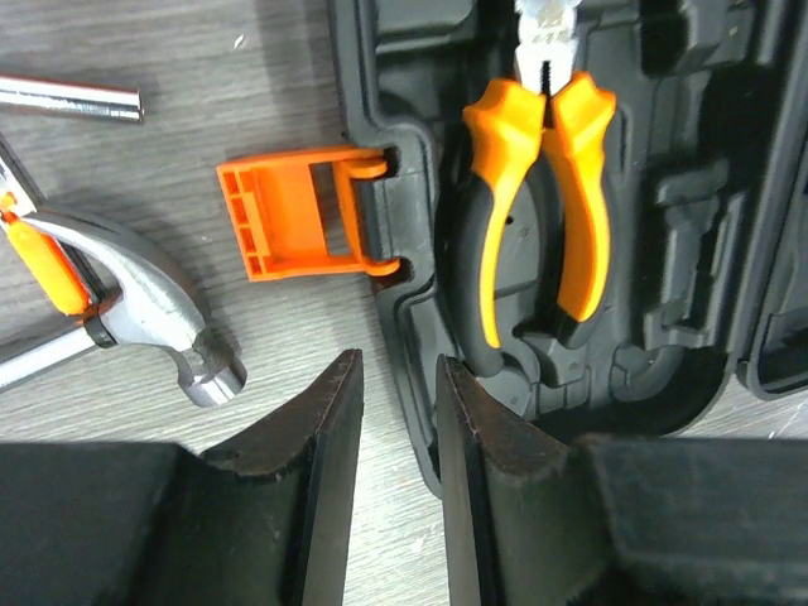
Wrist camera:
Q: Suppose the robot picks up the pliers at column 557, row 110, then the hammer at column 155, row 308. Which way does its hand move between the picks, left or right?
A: Left
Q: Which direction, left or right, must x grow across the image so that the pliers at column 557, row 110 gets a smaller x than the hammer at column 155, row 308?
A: Left
